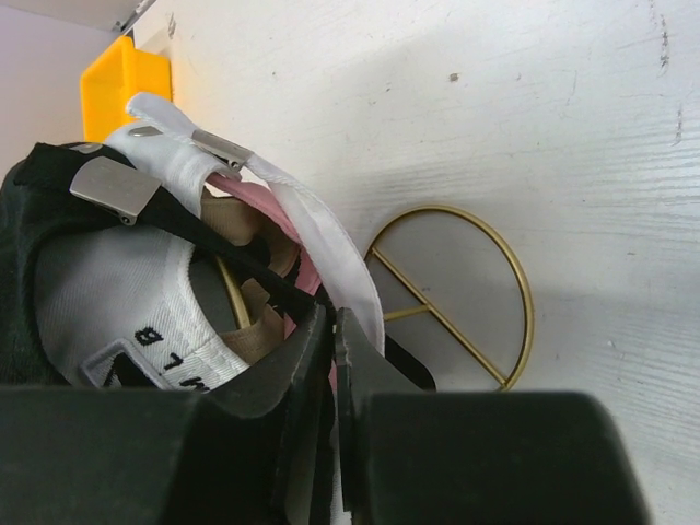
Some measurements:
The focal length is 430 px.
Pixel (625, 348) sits 21.7 cm from the camera.
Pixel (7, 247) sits 11.6 cm from the camera.
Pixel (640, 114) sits 20.2 cm from the camera.
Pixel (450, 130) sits 27.8 cm from the camera.
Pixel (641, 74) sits 20.0 cm from the camera.
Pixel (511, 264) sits 25.6 cm from the camera.
